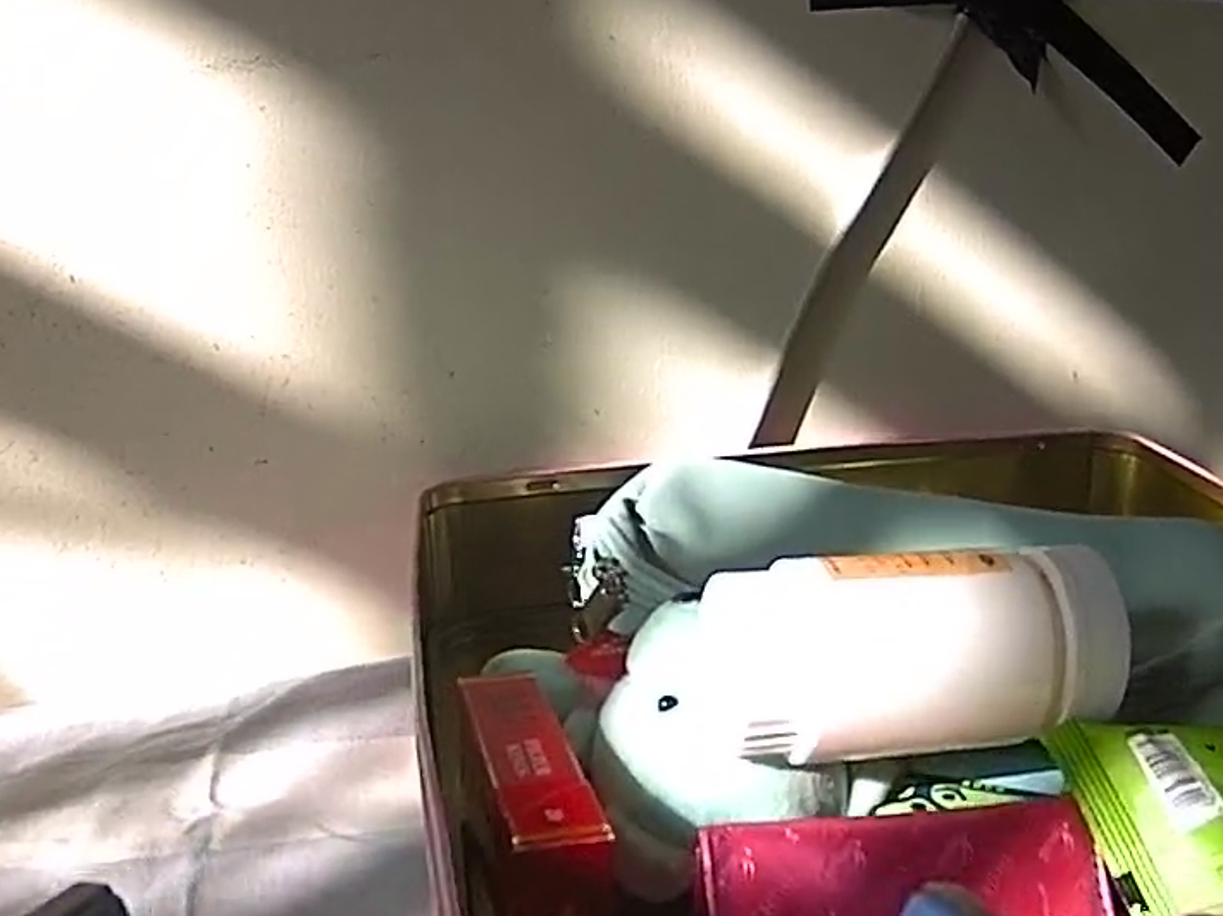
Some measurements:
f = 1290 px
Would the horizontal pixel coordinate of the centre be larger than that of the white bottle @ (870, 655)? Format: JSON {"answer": "no"}
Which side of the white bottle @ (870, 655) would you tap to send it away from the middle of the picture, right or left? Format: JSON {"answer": "left"}
